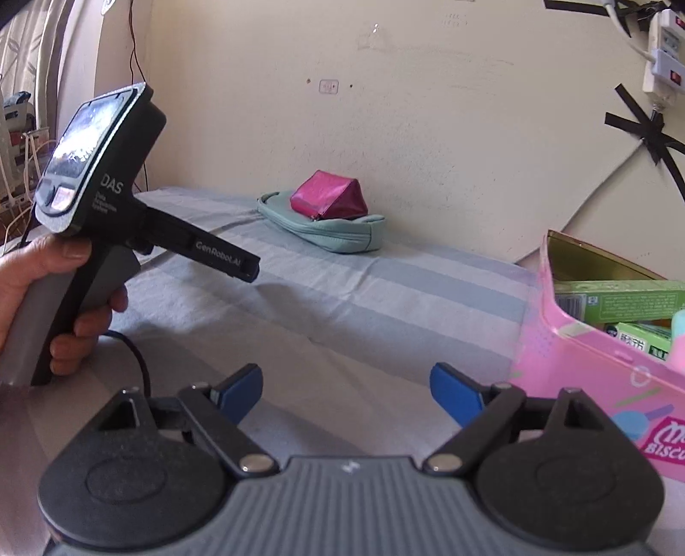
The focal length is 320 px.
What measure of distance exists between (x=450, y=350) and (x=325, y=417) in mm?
110

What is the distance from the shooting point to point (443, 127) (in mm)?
395

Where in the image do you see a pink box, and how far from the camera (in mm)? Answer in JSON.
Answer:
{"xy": [599, 364], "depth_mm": 123}

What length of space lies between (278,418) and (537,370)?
14.1 cm

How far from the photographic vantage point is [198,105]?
541 millimetres

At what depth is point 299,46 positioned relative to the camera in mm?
412

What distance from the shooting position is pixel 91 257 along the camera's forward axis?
12.6cm

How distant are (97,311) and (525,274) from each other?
46.4 cm

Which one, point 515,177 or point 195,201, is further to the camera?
point 195,201

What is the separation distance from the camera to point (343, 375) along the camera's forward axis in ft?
0.628

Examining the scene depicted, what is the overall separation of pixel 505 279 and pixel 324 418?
30.1 cm

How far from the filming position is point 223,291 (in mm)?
260

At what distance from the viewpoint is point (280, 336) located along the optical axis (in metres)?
0.217

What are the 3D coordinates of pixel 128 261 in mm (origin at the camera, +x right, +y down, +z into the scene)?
(-134, -20, 158)

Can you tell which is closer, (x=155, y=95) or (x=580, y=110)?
(x=580, y=110)

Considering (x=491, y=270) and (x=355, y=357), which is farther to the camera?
(x=491, y=270)

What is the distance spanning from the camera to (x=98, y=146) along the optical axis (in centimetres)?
10.7

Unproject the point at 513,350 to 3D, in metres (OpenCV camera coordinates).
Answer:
(0.130, 0.045, 0.229)
